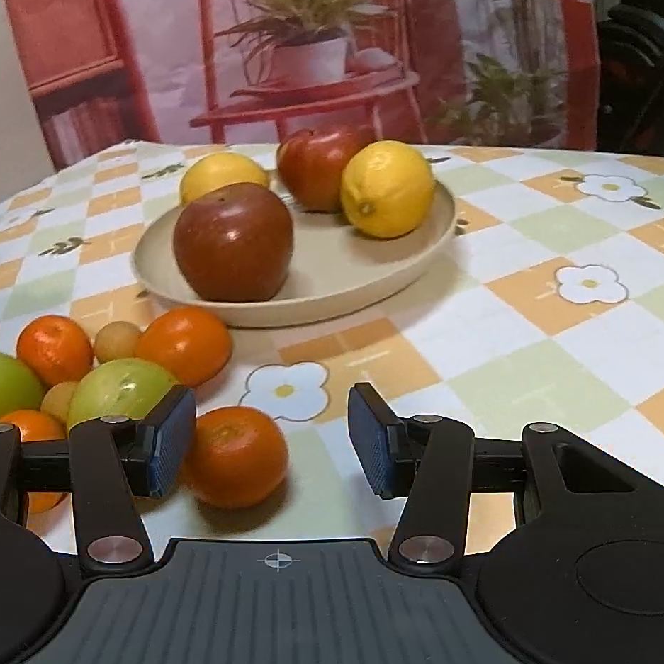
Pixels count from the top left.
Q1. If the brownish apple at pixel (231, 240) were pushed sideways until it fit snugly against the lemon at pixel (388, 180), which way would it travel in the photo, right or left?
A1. right

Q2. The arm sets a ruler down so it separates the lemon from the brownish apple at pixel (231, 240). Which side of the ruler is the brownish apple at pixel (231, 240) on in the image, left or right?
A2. left

